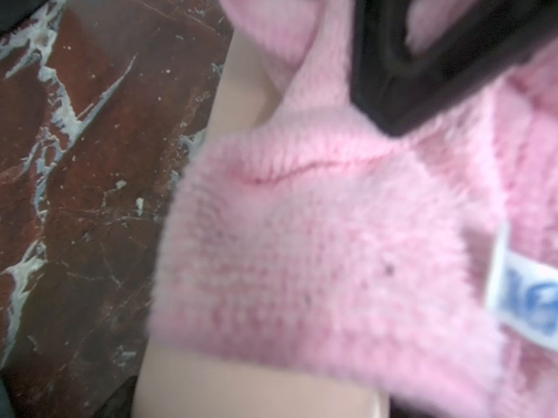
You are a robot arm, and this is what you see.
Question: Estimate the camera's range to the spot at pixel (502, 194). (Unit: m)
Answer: roughly 0.056 metres

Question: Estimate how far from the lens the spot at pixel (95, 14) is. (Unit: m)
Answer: roughly 0.182 metres

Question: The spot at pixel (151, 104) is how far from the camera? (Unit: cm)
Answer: roughly 15.4 centimetres

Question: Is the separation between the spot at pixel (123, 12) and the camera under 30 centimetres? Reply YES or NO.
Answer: YES

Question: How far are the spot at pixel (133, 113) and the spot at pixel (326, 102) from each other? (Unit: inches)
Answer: roughly 4.8 inches

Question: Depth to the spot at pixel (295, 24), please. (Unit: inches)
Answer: roughly 2.9 inches

